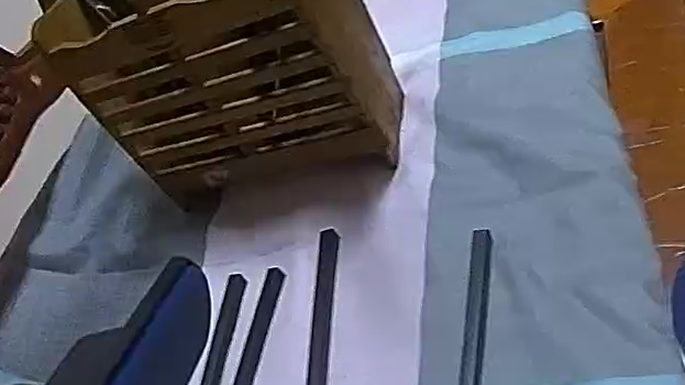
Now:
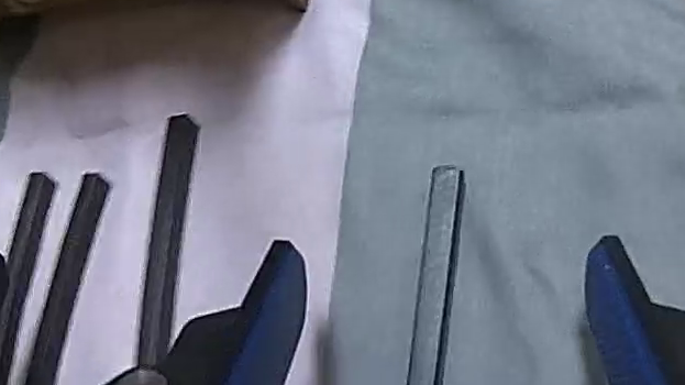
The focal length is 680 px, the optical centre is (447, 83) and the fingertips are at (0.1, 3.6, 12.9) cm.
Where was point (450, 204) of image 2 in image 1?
[483, 248]
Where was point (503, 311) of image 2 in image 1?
[514, 297]
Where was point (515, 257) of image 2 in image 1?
[520, 268]
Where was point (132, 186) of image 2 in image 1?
[299, 274]
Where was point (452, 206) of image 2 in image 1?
[485, 249]
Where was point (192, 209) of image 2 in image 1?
[338, 280]
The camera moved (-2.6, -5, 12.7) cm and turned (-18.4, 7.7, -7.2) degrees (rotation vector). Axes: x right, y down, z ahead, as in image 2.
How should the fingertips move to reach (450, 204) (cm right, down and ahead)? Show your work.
Same point in image 1: (483, 248)
Lens distortion: small
Without the rotation = (483, 248) rotated by (18.4, -7.7, 7.2) degrees = (384, 24)
Shift in y = 24 - 204 = -180 px
Pixels from centre = 24 - 83 = -59 px
Depth = (focal length · move down - pixels from centre · move ahead) / shift = (680 · (-5) - (-59) · 12.7) / (-180) = (-3400 - (-749.3)) / (-180) = -2650.7 / (-180) = 14.7 cm
Right of the camera = (x - centre x) · depth / focal length = (450 - 447) · 14.7 / 680 = 0.1 cm
Down from the camera = (y - centre y) · depth / focal length = (204 - 83) · 14.7 / 680 = 2.6 cm
From the fingertips = (right, down, depth) - fingertips = (0.1, 2.6, 14.7) - (0.1, 3.6, 12.9) = (0.0, -1.0, 1.8) cm
Between the fingers? no
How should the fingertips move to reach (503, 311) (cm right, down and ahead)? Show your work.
Same point in image 1: (514, 297)
Lens distortion: small
Without the rotation = (514, 297) rotated by (18.4, -7.7, 7.2) degrees = (408, 73)
Shift in y = 73 - 311 = -238 px
Pixels from centre = 73 - 83 = -10 px
Depth = (focal length · move down - pixels from centre · move ahead) / shift = (680 · (-5) - (-10) · 12.7) / (-238) = (-3400 - (-127)) / (-238) = -3273 / (-238) = 13.8 cm
Right of the camera ≈ 1.2 cm
Down from the camera ≈ 4.8 cm
From the fingertips = (right, down, depth) - fingertips = (1.2, 4.8, 13.8) - (0.1, 3.6, 12.9) = (1.1, 1.2, 0.9) cm
Between the fingers? maybe
